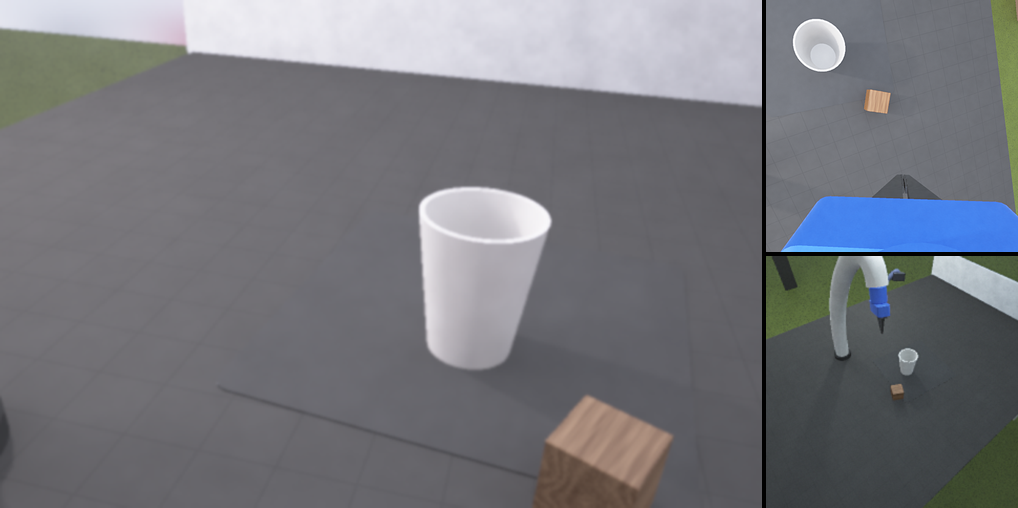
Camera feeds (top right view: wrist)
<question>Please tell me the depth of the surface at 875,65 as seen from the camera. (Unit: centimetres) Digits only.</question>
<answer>48.2</answer>
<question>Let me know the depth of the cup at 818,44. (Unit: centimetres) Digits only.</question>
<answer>43.1</answer>
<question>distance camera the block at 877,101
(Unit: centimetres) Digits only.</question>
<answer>44.8</answer>
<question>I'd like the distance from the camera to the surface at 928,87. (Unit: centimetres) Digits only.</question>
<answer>53.9</answer>
